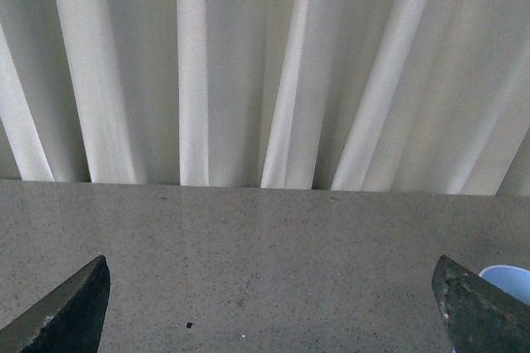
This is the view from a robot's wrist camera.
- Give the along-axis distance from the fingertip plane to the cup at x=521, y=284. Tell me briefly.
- To be level with the cup at x=521, y=284, the gripper must still advance 17.7cm.
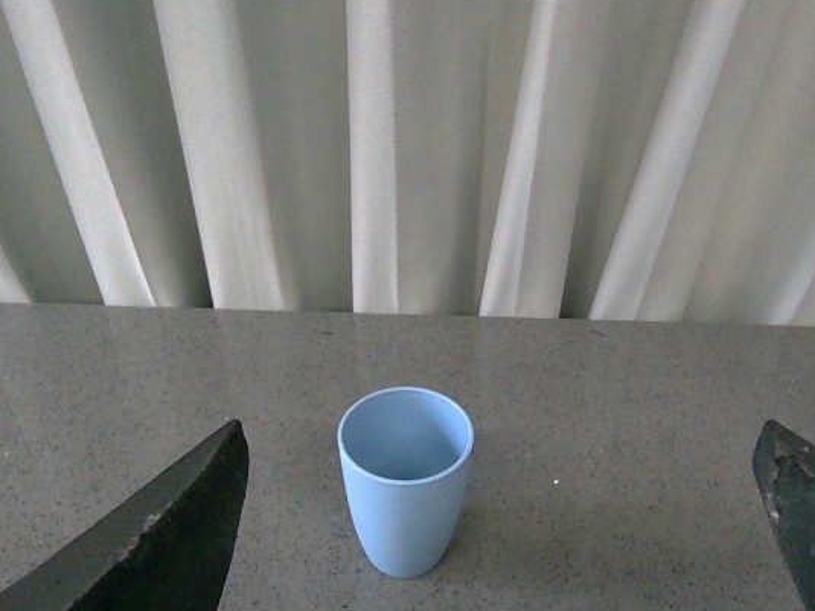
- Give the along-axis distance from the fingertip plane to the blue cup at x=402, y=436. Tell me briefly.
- To be level with the blue cup at x=402, y=436, the gripper must still advance 22.7cm.
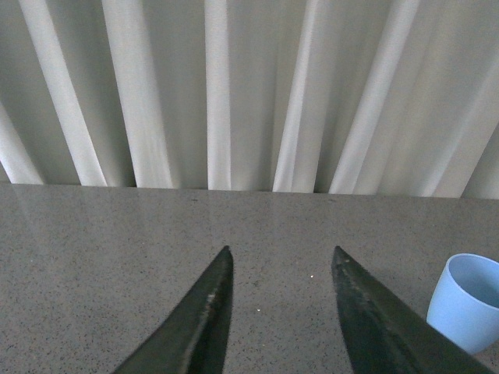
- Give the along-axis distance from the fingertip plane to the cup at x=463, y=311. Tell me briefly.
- To be level with the cup at x=463, y=311, the gripper must still advance 13.2cm.
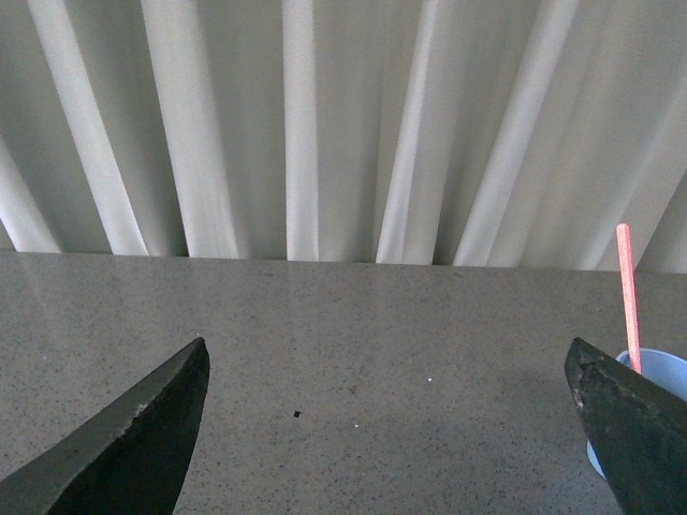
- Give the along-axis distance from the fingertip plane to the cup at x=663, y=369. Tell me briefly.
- To be level with the cup at x=663, y=369, the gripper must still advance 17.8cm.
